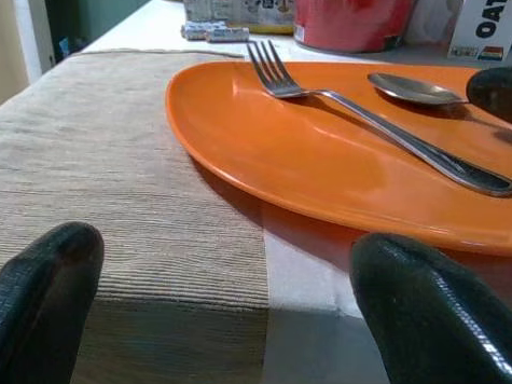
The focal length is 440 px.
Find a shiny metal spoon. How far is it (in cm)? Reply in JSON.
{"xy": [402, 88], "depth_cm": 27.7}
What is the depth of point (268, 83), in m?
0.289
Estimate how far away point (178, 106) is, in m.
0.249
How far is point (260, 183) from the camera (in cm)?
18.1
